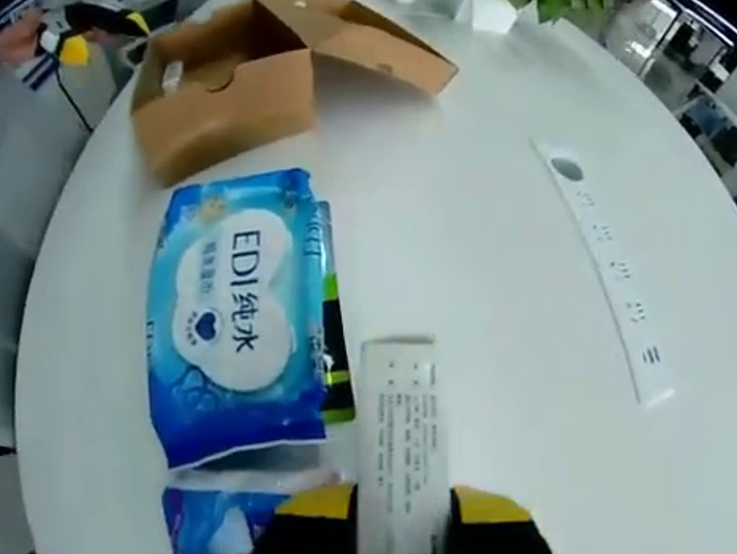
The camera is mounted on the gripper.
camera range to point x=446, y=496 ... 0.077 meters
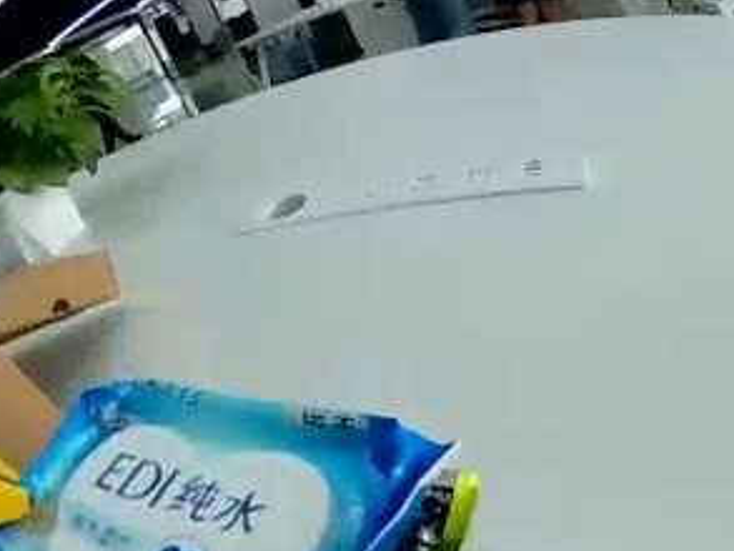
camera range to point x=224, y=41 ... 5.556 meters
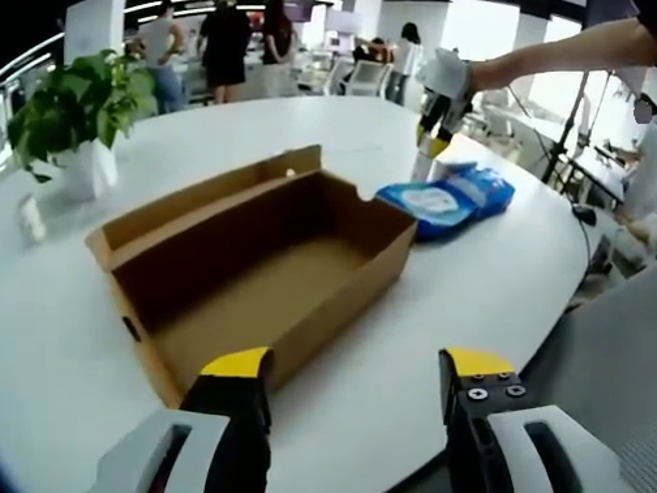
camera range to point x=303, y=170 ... 0.393 meters
